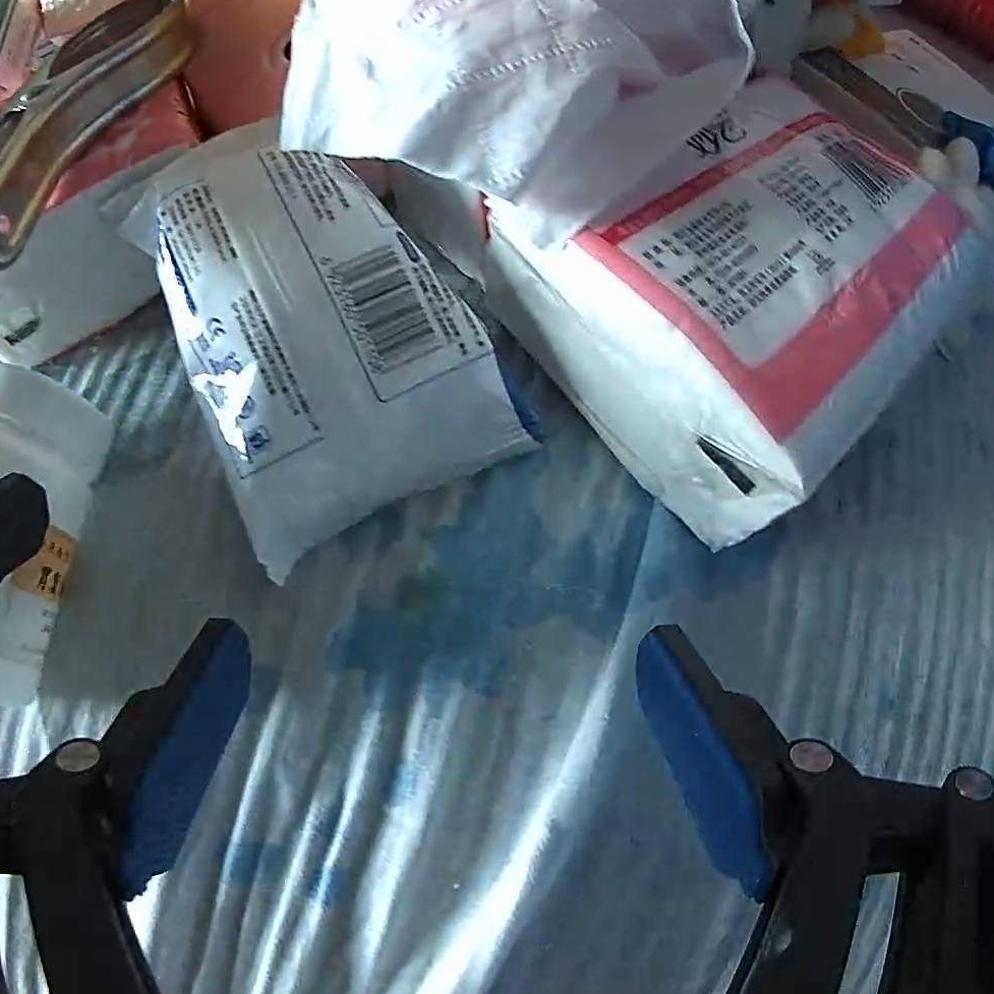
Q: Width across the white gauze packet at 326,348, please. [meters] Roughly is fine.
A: around 0.06 m
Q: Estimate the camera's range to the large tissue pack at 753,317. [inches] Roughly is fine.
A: around 4 in
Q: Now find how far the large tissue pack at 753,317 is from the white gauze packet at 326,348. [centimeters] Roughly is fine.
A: around 9 cm
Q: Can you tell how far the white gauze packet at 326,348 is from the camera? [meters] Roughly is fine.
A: around 0.13 m
